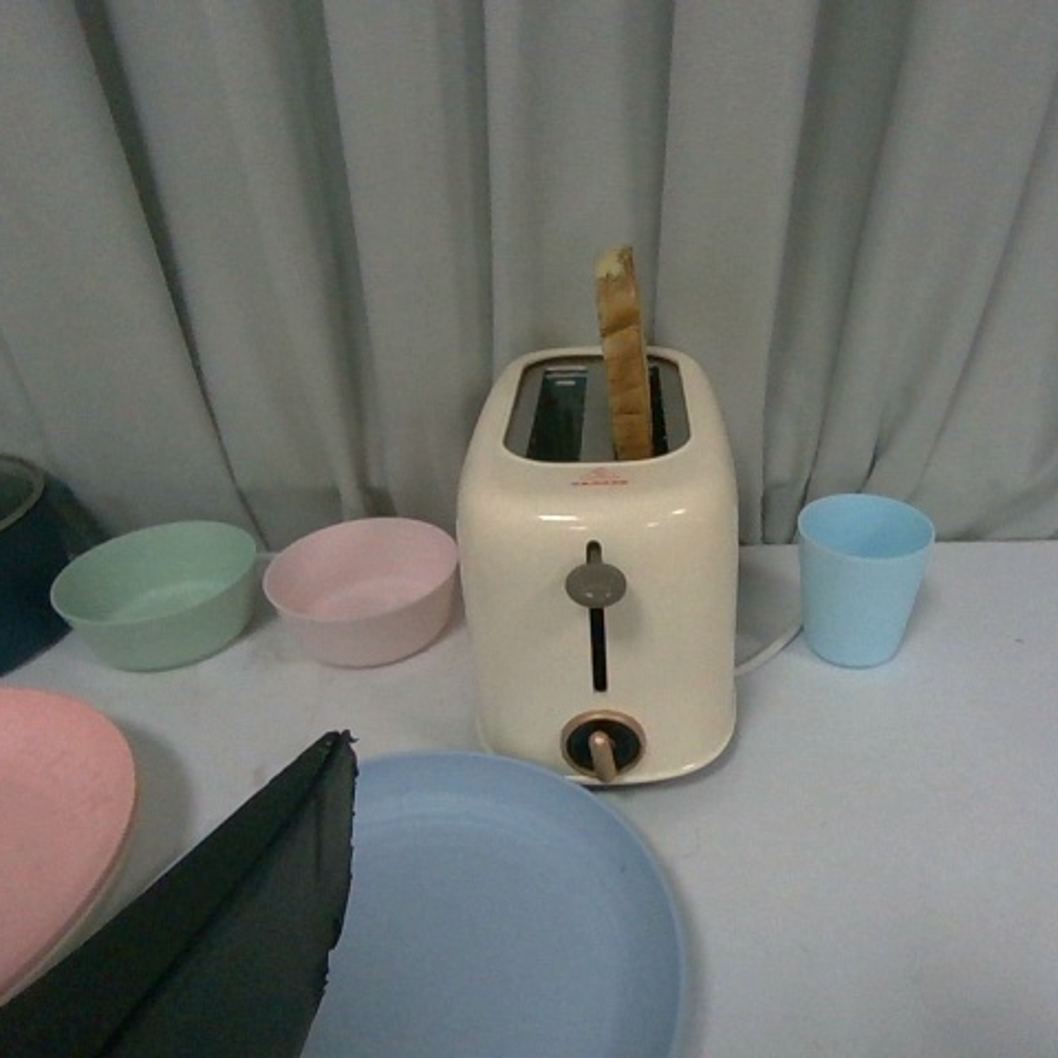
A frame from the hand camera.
[request] Tell me the width of the toaster seen at (598, 560) in the real world. In cm, please. No need to be exact. Digits only.
[reply] 12
[request] Quick one: depth of the pink plate seen at (16, 776), in cm? No need to be exact. Digits only.
[reply] 44
[request] Depth of the blue plate seen at (510, 926) from the viewer, in cm? No need to be exact. Digits only.
[reply] 37
[request] How much is the distance from the pink plate seen at (16, 776) to the blue plate seen at (510, 926), in cm? No need to be exact. Digits only.
[reply] 27
